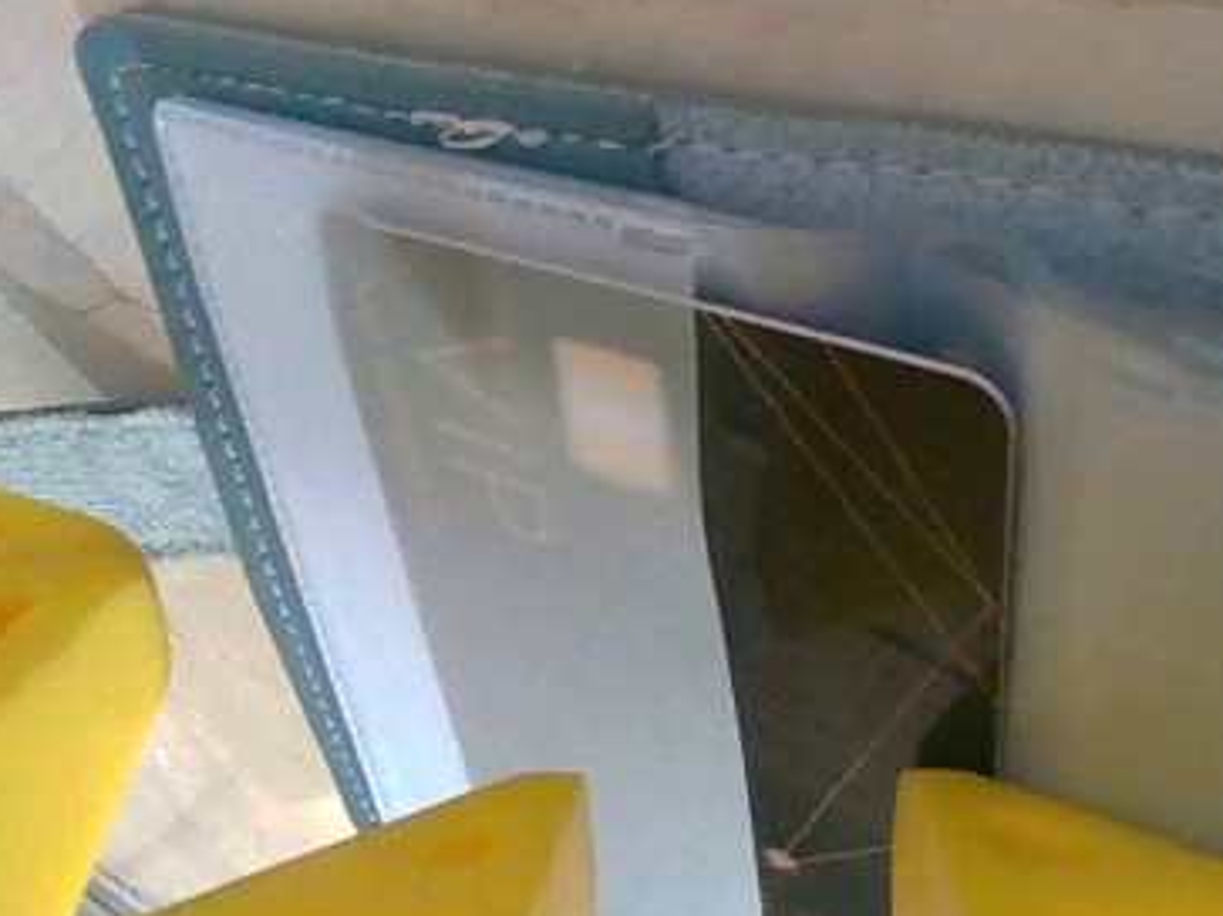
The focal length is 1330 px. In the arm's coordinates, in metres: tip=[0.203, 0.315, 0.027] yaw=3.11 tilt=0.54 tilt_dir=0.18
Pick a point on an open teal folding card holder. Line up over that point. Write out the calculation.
Open teal folding card holder: pixel (1005, 183)
Where the gripper would land: (792, 762)
Error right in the picture ≈ 0.011 m
Error up in the picture ≈ 0.047 m
Picture right, in the arm's axes = (cos(yaw), sin(yaw)) = (cos(3.11), sin(3.11)) = (-1.000, 0.032)
Picture up, in the arm's axes = (-sin(yaw), cos(yaw)) = (-0.032, -1.000)
Move = error right × picture right + error up × picture up = 0.011 × (-1.000, 0.032) + 0.047 × (-0.032, -1.000) = (-0.013, -0.047) m
Target = tip + move = (0.203, 0.315) + (-0.013, -0.047) = (0.190, 0.268) m
Distance to move = √((-0.013)² + (-0.047)²) = 0.049 m
Lined up to begin with (within 0.02 m)? 0.049 ≥ 0.02, so no
